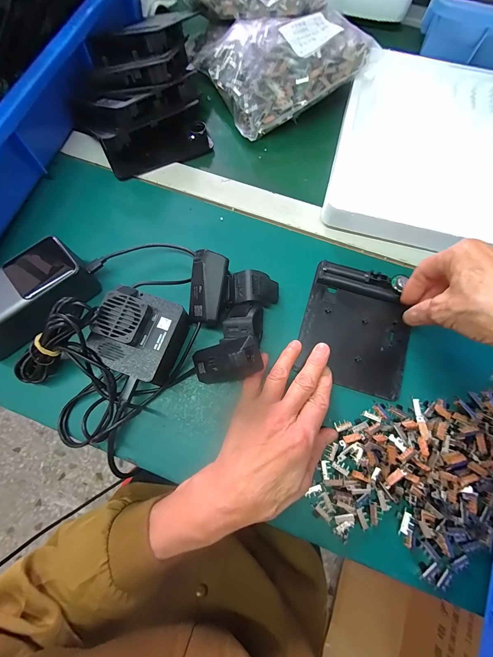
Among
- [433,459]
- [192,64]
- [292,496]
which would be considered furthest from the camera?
[192,64]

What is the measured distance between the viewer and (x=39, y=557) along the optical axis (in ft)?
0.781

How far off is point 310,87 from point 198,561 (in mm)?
570

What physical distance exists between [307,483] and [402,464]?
0.303 feet

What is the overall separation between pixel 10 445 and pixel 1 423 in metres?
0.087

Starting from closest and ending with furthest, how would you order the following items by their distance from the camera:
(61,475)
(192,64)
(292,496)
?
(292,496), (192,64), (61,475)

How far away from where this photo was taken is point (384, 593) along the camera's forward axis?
0.845m

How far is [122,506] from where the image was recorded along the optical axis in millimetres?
265

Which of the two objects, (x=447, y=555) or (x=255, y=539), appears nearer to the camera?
(x=447, y=555)

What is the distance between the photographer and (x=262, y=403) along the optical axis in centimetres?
25.1

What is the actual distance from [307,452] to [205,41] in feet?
1.883

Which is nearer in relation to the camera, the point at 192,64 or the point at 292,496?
the point at 292,496

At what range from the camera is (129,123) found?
1.075 feet

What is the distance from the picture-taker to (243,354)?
0.738 feet

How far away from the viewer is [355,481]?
0.249m

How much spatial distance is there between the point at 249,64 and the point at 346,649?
1.386m

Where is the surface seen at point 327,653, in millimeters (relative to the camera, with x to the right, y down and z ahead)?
(235, 944, 805)

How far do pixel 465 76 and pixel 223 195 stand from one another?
376 mm

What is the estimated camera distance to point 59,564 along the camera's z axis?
0.234 m

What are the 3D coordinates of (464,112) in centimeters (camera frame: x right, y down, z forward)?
(29.2, -28.8, 36.9)

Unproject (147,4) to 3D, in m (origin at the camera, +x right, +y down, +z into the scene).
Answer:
(-0.155, -0.510, 0.434)

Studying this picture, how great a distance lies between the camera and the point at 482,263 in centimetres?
19.2

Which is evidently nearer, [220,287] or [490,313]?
[490,313]
